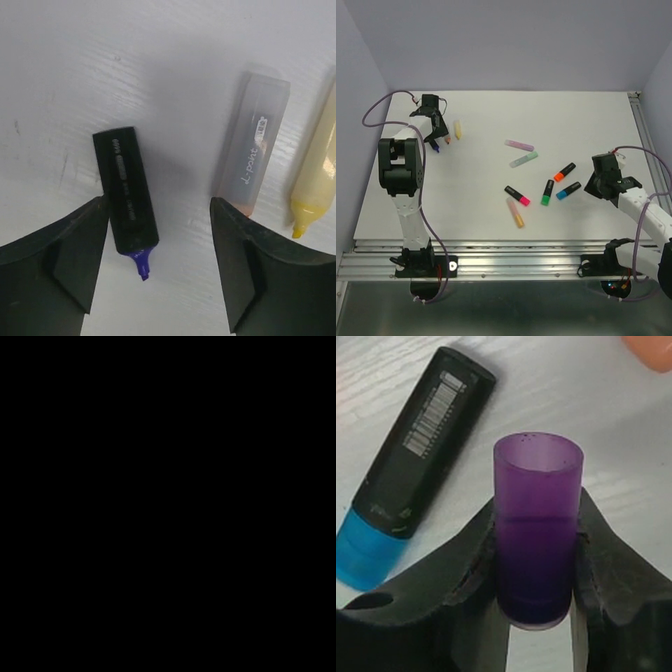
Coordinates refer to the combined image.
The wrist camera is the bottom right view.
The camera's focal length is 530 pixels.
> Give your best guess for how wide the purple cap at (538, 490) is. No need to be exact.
16 mm
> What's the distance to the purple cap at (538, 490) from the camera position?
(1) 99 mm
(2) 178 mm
(1)
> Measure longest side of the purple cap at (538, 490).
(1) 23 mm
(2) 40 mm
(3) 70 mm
(2)
